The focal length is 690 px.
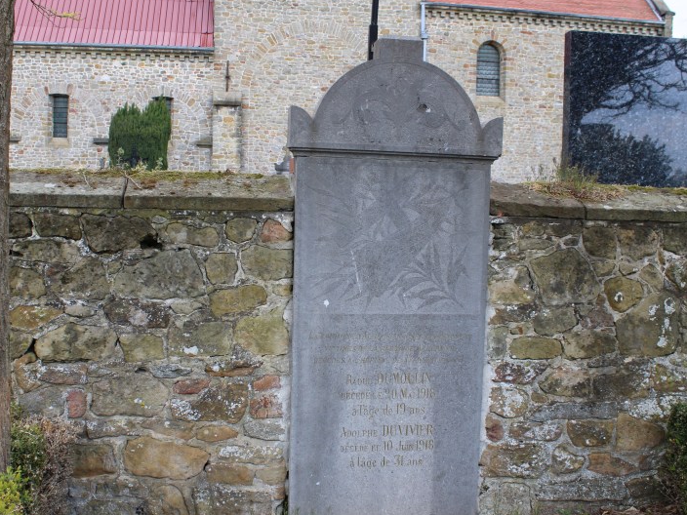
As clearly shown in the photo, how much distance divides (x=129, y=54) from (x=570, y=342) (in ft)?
63.1

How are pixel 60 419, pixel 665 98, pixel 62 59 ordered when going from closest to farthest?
1. pixel 60 419
2. pixel 665 98
3. pixel 62 59

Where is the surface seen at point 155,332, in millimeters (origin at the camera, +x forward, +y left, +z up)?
(3859, 1059, -421)

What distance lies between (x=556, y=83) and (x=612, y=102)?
58.7 ft

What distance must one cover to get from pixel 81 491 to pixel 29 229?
149 centimetres

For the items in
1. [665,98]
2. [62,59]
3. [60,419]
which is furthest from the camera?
[62,59]

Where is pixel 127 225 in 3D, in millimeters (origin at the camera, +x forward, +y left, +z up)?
(3813, 1200, 175)

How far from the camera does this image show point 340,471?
397 centimetres

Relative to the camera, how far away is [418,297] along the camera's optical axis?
3986 mm

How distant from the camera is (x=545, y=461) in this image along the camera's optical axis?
425 cm

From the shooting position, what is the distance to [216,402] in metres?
3.91

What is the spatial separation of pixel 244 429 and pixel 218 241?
1089 millimetres

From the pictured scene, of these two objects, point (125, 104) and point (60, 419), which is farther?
point (125, 104)

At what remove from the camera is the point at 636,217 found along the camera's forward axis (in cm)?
427

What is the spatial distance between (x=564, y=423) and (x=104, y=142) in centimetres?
1907

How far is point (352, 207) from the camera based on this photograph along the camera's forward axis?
3908mm

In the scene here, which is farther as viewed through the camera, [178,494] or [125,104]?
[125,104]

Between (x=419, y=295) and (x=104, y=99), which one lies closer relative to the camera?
(x=419, y=295)

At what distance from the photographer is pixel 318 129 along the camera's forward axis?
12.6ft

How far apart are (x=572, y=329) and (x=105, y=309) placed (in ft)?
9.05

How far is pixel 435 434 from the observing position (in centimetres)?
405

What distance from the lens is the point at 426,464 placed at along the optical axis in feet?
13.3

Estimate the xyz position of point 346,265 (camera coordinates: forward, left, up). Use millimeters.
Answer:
(3908, -18, -48)
